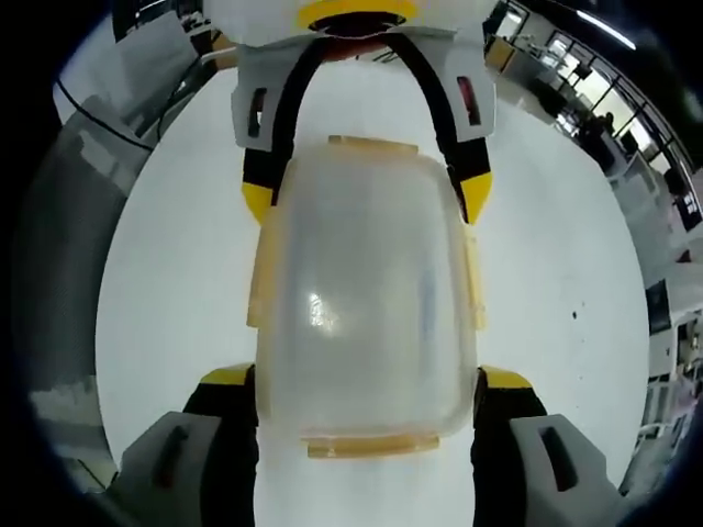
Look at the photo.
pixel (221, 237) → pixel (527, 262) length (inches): 12.5
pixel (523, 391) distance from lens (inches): 2.6
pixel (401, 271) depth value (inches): 6.1
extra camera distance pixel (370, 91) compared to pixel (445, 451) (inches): 5.6
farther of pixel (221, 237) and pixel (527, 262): pixel (527, 262)
